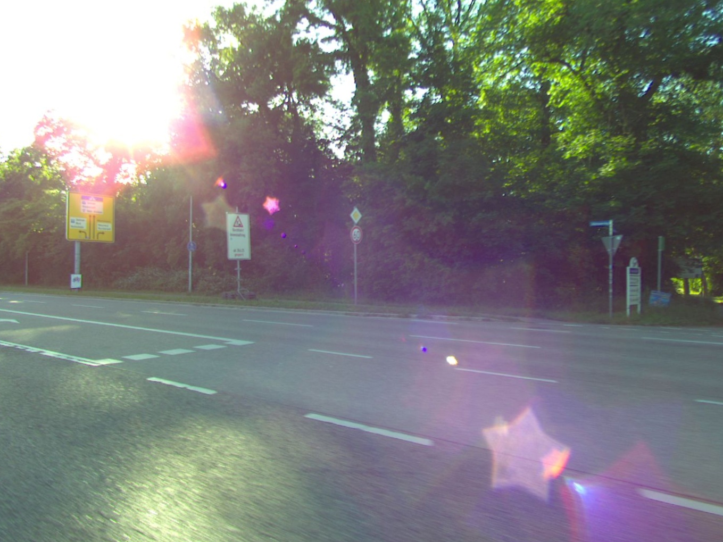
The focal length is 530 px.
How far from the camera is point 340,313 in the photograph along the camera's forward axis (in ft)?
59.4

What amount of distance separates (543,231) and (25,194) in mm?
51234

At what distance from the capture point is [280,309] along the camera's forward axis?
20.0m

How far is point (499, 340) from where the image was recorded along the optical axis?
467 inches

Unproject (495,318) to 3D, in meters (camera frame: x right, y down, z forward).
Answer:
(4.10, 1.44, 16.76)

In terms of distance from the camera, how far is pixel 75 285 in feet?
144

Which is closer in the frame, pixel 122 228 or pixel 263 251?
pixel 263 251

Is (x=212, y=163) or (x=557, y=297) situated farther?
(x=212, y=163)

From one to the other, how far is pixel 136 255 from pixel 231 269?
1099 centimetres

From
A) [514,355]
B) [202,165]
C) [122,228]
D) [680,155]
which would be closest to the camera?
[514,355]

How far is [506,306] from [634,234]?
6.40m

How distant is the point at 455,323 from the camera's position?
15.7 m

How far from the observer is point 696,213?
23.9 metres

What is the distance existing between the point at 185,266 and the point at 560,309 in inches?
948

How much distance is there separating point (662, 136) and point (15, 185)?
53.4m

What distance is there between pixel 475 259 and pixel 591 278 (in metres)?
4.41

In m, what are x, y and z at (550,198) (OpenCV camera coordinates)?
(7.54, -2.81, 21.88)

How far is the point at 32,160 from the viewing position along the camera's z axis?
4921 cm

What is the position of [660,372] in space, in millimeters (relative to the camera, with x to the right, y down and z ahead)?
(4341, 1429, 8144)

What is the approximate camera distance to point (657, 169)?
24.4 metres

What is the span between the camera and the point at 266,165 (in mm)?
26574

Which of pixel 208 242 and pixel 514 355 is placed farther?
pixel 208 242

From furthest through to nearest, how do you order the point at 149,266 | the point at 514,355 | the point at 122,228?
the point at 149,266, the point at 122,228, the point at 514,355
